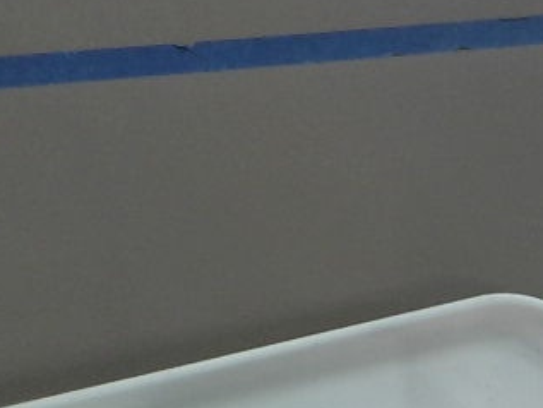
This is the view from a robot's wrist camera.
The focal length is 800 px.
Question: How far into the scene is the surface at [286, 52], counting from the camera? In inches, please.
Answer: roughly 9.6 inches

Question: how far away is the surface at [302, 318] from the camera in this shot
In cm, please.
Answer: roughly 22.9 centimetres

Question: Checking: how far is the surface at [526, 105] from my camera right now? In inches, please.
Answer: roughly 9.6 inches

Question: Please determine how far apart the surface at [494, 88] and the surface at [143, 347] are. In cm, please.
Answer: roughly 13.0 centimetres

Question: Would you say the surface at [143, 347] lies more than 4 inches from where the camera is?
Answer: yes

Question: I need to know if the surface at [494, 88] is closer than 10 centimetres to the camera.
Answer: no

